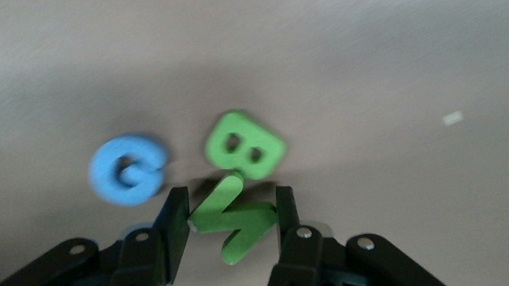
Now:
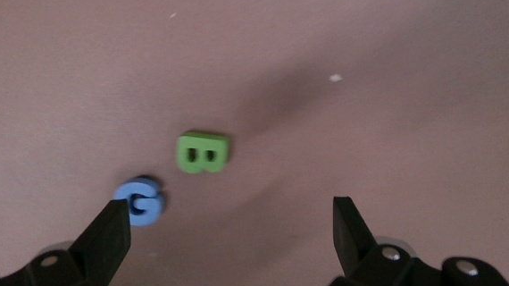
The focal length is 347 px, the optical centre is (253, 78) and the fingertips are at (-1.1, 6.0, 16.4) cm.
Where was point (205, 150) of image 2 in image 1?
[252, 146]
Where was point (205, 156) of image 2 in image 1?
[248, 154]
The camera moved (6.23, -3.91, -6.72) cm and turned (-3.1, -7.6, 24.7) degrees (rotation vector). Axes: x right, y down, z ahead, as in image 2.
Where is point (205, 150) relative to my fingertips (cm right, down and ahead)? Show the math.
Match in image 1: (252, 146)
Lens distortion: small
Corrected for the turn = (252, 146) rotated by (3.1, 7.6, -24.7) degrees = (321, 112)
Parallax in x = 321 - 205 = 116 px
Pixels from centre = 321 - 253 = 68 px
Depth = (focal length * move right - pixels from centre * move ahead) / parallax = (347 * 6.23 - 68 * (-6.72)) / 116 = (2161.81 - (-456.96)) / 116 = 2618.77 / 116 = 22.6 cm
Right of the camera = (x - centre x) * depth / focal length = (205 - 253) * 22.6 / 347 = -3.1 cm
Down from the camera = (y - centre y) * depth / focal length = (150 - 78) * 22.6 / 347 = 4.7 cm
From the fingertips = (right, down, depth) - fingertips = (-3.1, 4.7, 22.6) - (-1.1, 6.0, 16.4) = (-2.0, -1.3, 6.2) cm
Would the fingertips close on that exact spot? no
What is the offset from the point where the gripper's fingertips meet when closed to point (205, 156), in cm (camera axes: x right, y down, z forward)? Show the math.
Match in image 1: (248, 154)
Lens distortion: small
Corrected for the turn = (248, 154) rotated by (3.1, 7.6, -24.7) degrees = (321, 121)
Parallax in x = 321 - 205 = 116 px
Pixels from centre = 321 - 253 = 68 px
Depth = (focal length * move right - pixels from centre * move ahead) / parallax = (347 * 6.23 - 68 * (-6.72)) / 116 = (2161.81 - (-456.96)) / 116 = 2618.77 / 116 = 22.6 cm
Right of the camera = (x - centre x) * depth / focal length = (205 - 253) * 22.6 / 347 = -3.1 cm
Down from the camera = (y - centre y) * depth / focal length = (156 - 78) * 22.6 / 347 = 5.1 cm
From the fingertips = (right, down, depth) - fingertips = (-3.1, 5.1, 22.6) - (-1.1, 6.0, 16.4) = (-2.0, -0.9, 6.2) cm
Would the fingertips close on that exact spot? no
